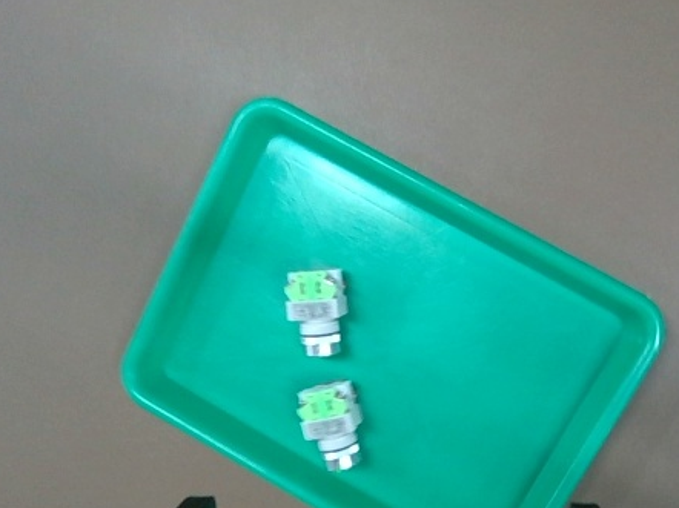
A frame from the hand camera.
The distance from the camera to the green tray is 17.3 inches.
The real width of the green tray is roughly 13.2 inches.
